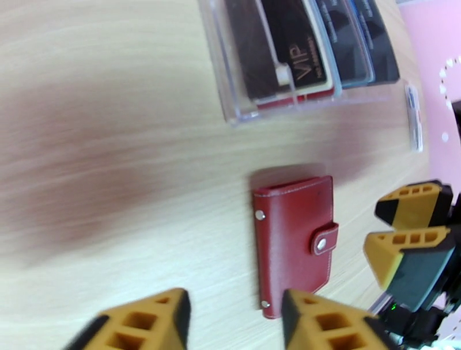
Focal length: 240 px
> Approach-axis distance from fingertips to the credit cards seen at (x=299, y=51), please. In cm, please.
8.0
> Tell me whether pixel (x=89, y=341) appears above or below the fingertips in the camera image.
below
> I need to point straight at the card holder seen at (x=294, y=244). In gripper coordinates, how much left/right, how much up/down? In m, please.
0.043 right and 0.036 down
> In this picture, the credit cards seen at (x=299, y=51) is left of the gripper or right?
right
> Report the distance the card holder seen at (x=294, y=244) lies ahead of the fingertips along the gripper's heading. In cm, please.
7.1
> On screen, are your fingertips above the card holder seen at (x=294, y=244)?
no
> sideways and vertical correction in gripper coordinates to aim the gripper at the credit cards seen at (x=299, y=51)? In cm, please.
3.6 right and 9.4 up
